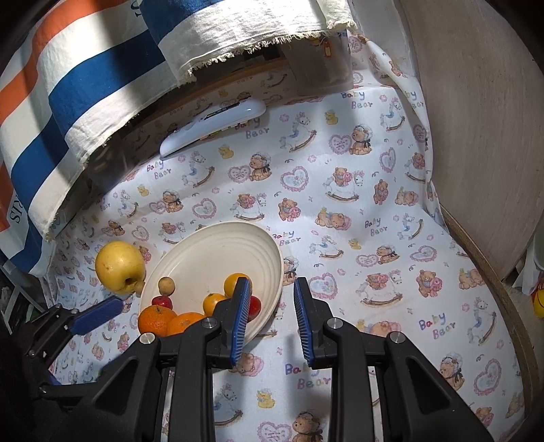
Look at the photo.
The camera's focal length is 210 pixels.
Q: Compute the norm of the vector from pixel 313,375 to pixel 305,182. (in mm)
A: Approximately 220 mm
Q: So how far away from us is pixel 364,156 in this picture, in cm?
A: Approximately 22.9 cm
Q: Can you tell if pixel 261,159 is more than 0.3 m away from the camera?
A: No
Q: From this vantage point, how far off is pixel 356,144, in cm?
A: Approximately 22.6 cm
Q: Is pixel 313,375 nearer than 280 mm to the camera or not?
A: Yes
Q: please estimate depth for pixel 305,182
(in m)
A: Approximately 0.264 m
